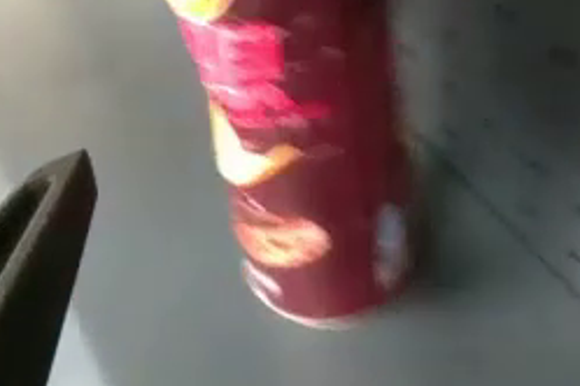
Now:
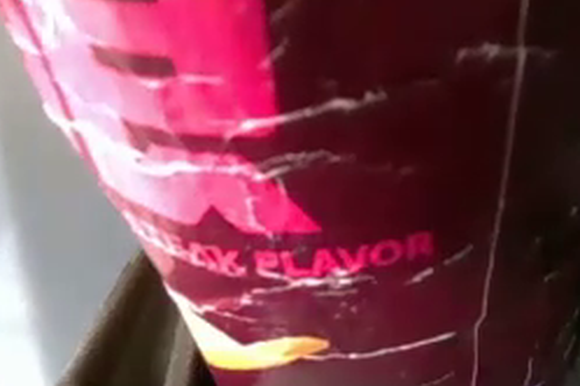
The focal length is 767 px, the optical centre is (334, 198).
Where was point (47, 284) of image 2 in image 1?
hidden
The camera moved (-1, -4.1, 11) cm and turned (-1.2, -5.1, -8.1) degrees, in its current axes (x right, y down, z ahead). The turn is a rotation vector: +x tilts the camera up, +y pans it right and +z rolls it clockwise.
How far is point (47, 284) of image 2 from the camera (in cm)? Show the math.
In image 1: hidden, so can't triangulate
Depth ≈ 22.7 cm
